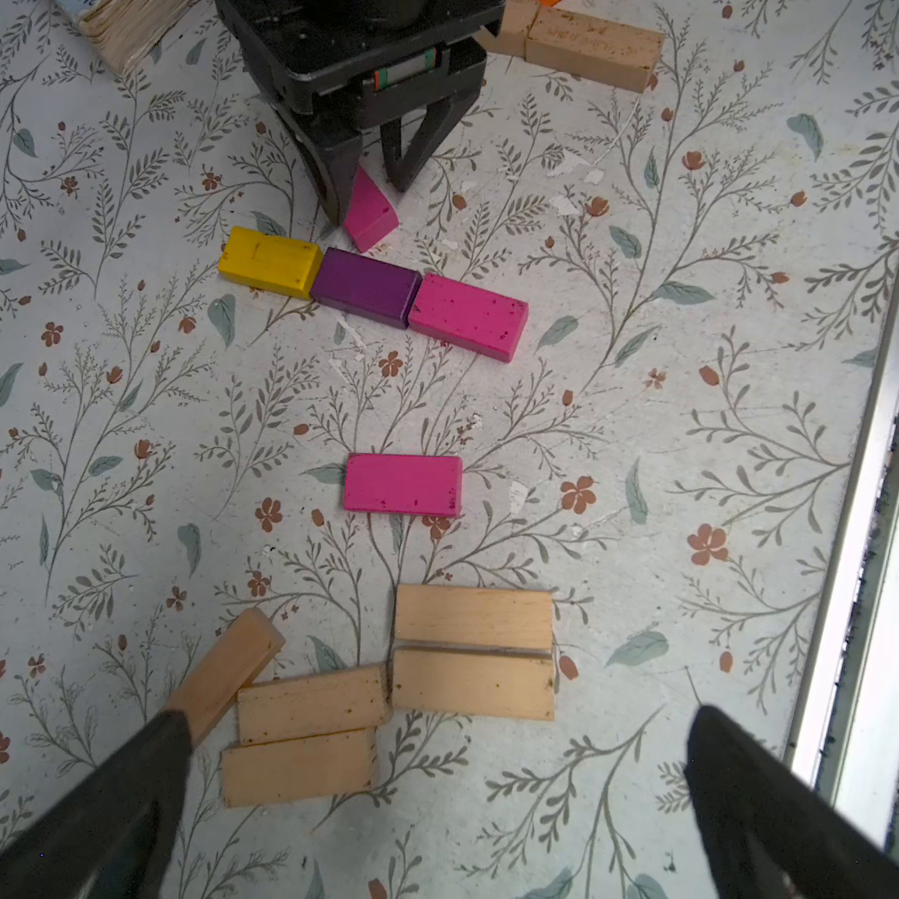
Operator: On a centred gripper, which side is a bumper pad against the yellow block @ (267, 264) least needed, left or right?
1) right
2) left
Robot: 1
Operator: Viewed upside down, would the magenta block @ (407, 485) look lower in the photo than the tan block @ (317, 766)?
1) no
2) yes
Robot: 2
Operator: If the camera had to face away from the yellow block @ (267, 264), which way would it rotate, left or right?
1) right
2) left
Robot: 1
